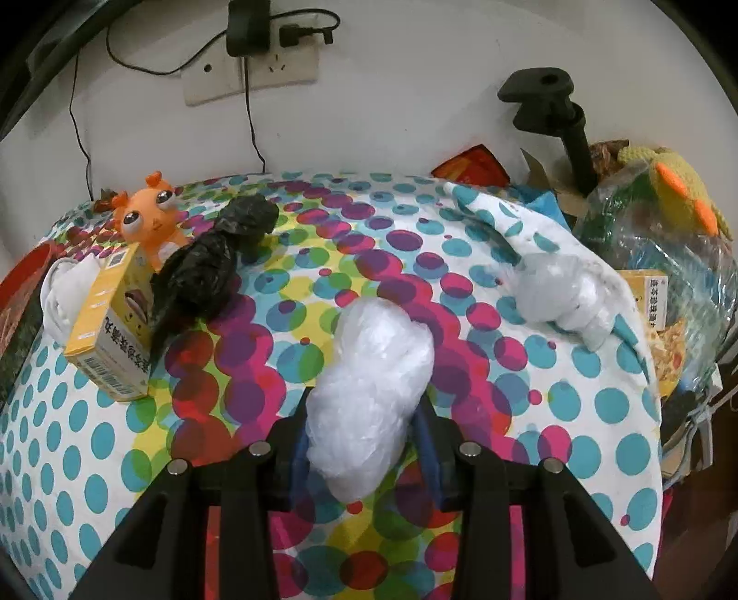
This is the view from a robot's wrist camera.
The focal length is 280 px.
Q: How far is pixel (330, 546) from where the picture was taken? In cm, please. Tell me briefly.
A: In this image, the depth of pixel (330, 546) is roughly 8.6 centimetres.
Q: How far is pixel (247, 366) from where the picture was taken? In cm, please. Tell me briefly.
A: In this image, the depth of pixel (247, 366) is roughly 14.1 centimetres.
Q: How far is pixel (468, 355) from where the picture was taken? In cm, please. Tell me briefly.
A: In this image, the depth of pixel (468, 355) is roughly 14.6 centimetres.
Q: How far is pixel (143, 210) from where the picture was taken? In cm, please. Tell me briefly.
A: In this image, the depth of pixel (143, 210) is roughly 14.6 centimetres.
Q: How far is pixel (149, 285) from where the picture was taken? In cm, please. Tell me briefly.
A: In this image, the depth of pixel (149, 285) is roughly 14.5 centimetres.
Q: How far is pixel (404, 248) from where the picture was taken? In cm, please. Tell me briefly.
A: In this image, the depth of pixel (404, 248) is roughly 20.5 centimetres.
